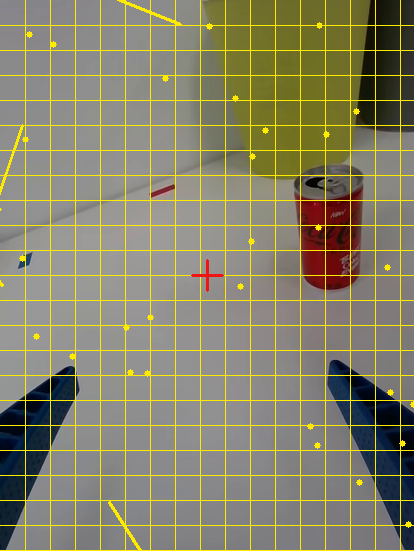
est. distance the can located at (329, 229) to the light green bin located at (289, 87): 231 mm
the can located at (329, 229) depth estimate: 266 mm
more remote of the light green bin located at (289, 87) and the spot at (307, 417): The light green bin located at (289, 87)
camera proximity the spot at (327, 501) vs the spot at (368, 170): The spot at (327, 501)
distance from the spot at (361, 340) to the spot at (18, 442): 240 mm
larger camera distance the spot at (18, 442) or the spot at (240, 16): The spot at (240, 16)
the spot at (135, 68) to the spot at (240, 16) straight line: 199 mm
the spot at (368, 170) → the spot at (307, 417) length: 360 mm
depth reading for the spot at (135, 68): 498 mm
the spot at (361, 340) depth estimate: 262 mm
